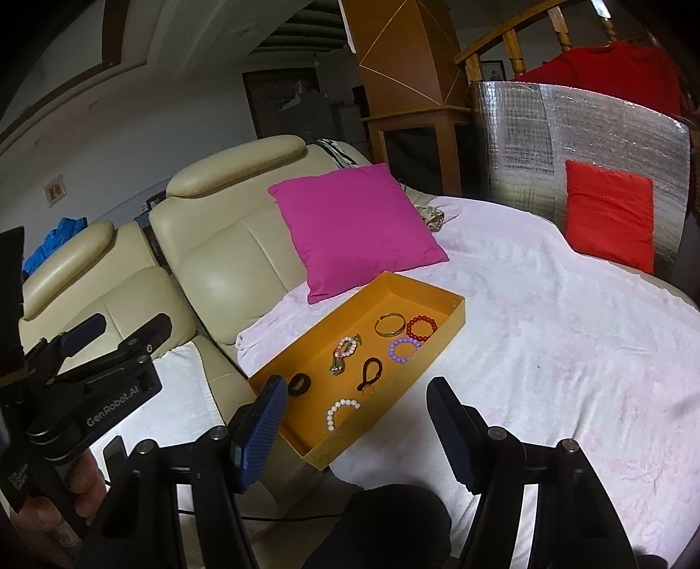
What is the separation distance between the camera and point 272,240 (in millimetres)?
701

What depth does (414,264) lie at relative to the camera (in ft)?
2.27

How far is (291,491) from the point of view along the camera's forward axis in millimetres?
442

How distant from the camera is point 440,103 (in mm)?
780

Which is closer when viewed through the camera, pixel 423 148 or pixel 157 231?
pixel 157 231

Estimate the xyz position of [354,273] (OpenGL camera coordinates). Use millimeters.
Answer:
(-1, 85, -653)

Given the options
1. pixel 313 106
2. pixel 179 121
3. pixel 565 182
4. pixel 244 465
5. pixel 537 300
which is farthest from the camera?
pixel 313 106

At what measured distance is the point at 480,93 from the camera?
30.63 inches

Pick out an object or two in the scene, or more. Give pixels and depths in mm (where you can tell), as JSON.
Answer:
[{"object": "red bead bracelet", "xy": [421, 328]}, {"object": "pink-white cover", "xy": [547, 328], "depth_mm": 416}, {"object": "silver foil panel", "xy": [547, 144], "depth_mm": 726}, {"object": "red cushion", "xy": [608, 215]}, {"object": "magenta cushion", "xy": [353, 227], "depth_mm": 663}, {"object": "white bead bracelet", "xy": [341, 412]}]

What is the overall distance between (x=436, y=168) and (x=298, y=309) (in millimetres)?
833

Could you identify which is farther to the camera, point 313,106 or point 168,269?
point 313,106

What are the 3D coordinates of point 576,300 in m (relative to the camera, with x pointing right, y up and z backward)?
(0.494, 0.016, -0.447)

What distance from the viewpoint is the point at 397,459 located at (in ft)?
1.08

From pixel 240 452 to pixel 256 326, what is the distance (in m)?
0.62

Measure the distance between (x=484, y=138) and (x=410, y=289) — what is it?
918 mm

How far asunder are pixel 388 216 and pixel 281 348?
0.43 m

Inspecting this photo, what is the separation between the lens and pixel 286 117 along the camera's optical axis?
3642mm

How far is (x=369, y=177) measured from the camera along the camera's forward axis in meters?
0.73
